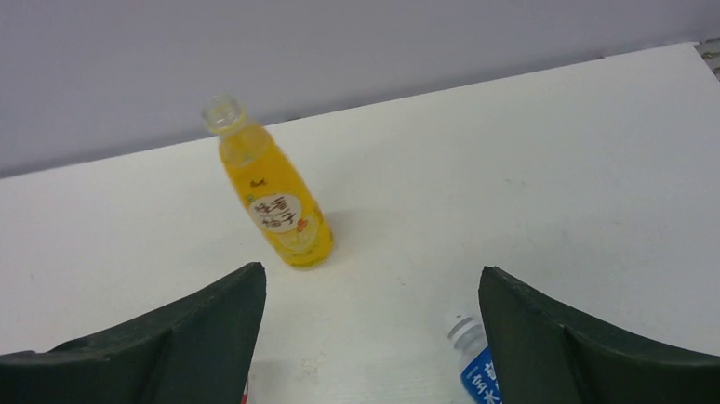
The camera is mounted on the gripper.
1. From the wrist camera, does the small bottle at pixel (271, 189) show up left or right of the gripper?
Left.
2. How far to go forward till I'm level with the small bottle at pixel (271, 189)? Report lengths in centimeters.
Approx. 16.5 cm.
